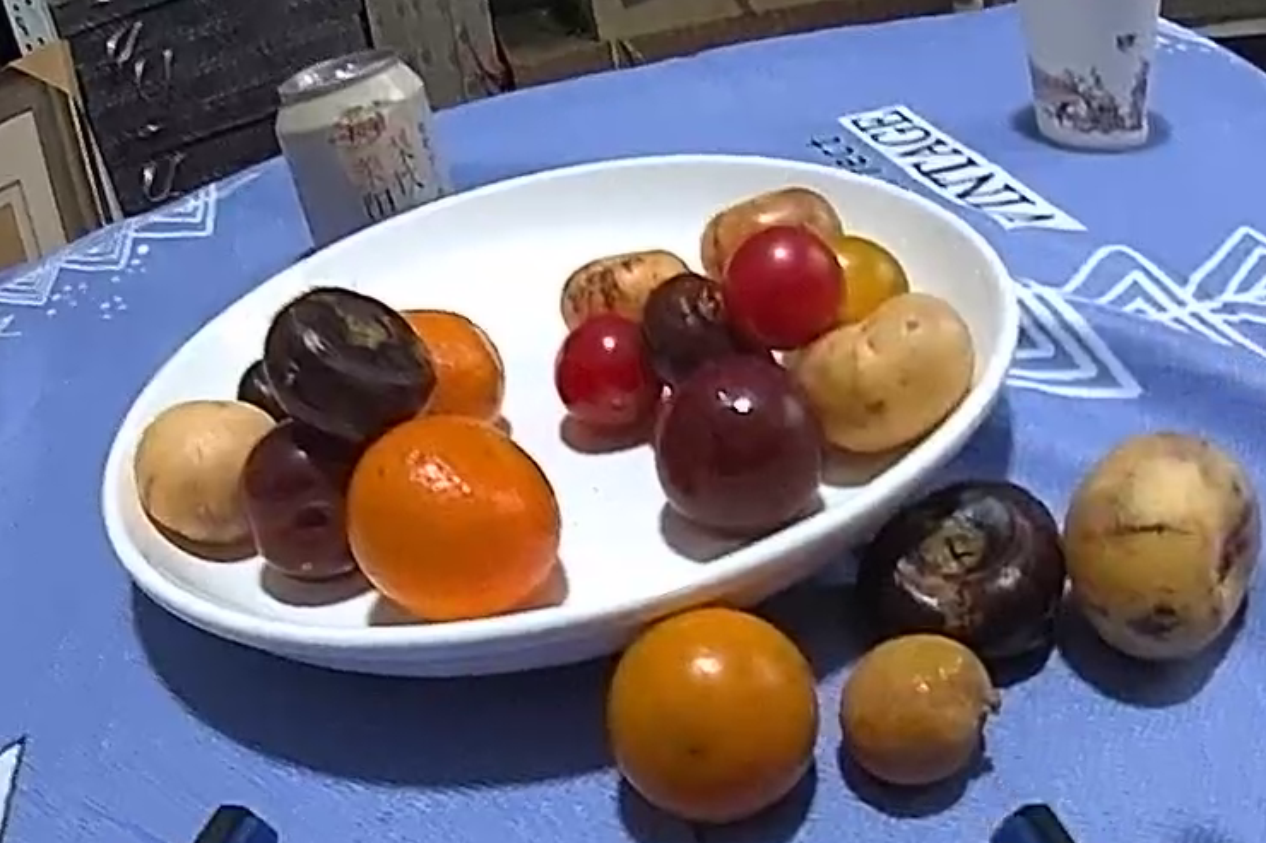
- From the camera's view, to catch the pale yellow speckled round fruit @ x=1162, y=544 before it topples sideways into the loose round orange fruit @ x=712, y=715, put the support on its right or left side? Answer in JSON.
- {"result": "left"}
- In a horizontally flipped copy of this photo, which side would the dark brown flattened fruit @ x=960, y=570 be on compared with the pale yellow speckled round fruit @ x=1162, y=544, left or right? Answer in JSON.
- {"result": "right"}
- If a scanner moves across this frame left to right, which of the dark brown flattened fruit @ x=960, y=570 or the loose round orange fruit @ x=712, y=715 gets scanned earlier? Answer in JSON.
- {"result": "the loose round orange fruit"}
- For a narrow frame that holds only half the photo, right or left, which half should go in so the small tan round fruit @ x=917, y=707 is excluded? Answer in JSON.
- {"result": "left"}
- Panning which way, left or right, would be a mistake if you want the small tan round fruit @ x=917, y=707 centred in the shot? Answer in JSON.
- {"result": "left"}
